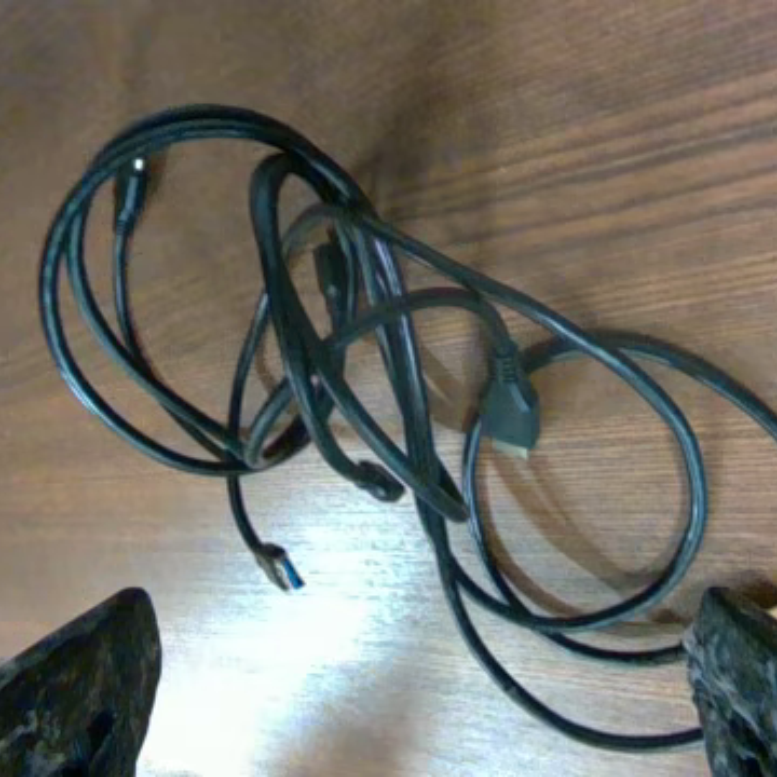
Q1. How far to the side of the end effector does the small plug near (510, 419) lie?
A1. Approximately 1.2 in to the right.

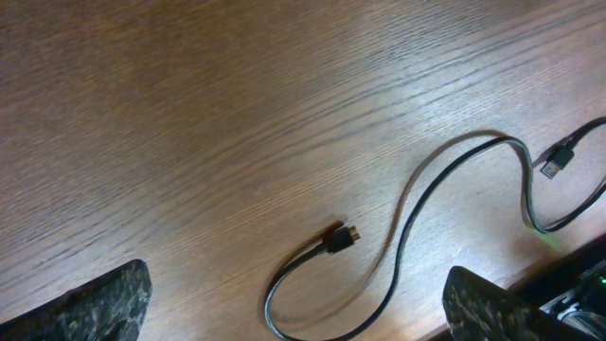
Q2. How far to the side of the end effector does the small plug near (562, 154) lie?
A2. Approximately 9.6 in to the right.

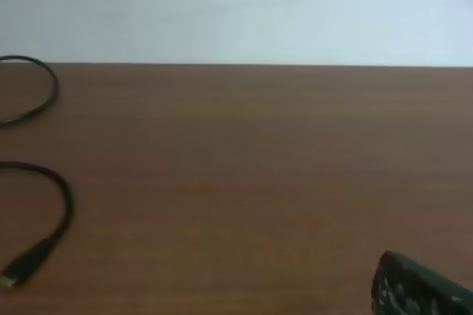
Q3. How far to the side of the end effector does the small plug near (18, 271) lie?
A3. Approximately 4.3 in to the left.

